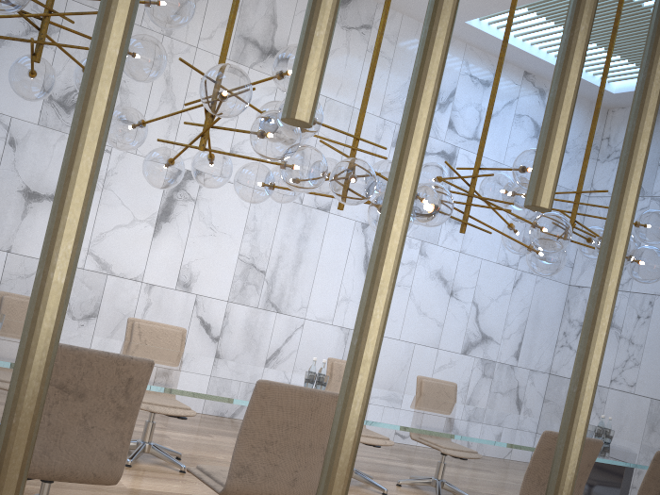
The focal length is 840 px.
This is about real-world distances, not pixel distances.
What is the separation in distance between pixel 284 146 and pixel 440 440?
13.5 feet

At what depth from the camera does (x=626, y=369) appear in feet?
34.9

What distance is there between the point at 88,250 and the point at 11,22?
2252 mm

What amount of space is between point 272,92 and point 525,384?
17.4 ft

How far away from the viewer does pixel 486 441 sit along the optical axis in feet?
16.3

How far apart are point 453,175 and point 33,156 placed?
5.11 meters

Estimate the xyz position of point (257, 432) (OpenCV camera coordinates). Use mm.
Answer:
(-332, 853, 3812)

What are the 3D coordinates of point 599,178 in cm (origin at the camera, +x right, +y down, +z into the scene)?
(367, -93, 1175)

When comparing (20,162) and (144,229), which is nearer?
(20,162)

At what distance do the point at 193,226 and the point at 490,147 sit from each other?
418 centimetres

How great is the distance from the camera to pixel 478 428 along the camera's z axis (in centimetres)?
560

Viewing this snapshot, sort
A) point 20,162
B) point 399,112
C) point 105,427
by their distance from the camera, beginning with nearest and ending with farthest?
point 105,427, point 20,162, point 399,112

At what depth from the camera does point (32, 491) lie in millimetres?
4567

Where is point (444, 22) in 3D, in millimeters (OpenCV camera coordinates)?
(85, -169, 643)

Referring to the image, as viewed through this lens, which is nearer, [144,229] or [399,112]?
[144,229]

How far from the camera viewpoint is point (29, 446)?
50 cm

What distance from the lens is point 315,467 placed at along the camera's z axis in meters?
4.01

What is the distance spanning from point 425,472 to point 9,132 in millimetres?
5300

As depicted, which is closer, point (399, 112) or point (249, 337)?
point (249, 337)

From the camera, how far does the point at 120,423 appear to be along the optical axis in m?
3.47

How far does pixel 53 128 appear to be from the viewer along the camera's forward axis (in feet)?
26.2

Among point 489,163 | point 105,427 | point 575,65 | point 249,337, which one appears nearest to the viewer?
point 575,65

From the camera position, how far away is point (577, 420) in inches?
29.3
